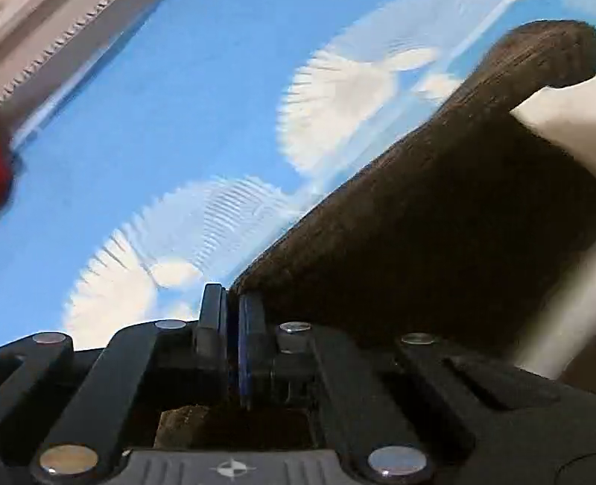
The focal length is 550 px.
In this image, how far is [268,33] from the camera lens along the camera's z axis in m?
0.673

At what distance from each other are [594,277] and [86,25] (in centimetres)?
117.7

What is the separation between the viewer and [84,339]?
51.6 centimetres

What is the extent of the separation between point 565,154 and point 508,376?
0.317 metres

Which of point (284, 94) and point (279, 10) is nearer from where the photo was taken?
point (284, 94)

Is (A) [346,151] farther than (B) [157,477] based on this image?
Yes

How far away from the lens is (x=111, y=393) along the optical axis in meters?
0.074

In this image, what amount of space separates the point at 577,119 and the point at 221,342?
0.355 m

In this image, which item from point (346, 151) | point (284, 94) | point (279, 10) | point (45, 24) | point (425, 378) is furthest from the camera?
point (45, 24)

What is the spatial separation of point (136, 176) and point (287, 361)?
0.581 meters

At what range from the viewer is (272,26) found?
67.7cm

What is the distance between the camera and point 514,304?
295mm

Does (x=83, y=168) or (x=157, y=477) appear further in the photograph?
(x=83, y=168)

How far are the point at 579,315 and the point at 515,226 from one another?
0.069 metres

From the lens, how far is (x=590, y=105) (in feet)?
1.197

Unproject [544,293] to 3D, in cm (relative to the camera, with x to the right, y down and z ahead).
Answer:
(14.4, 3.3, 30.4)

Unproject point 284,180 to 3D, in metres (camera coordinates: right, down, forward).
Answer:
(-0.012, -0.056, 0.502)

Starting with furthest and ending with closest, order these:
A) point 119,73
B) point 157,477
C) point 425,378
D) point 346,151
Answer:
1. point 119,73
2. point 346,151
3. point 425,378
4. point 157,477

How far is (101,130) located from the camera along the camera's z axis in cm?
76.9

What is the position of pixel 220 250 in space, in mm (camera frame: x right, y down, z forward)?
(-68, 7, 491)

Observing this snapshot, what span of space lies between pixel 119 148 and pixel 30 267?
197 mm

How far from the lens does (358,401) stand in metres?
0.075

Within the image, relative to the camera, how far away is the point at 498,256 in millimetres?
317
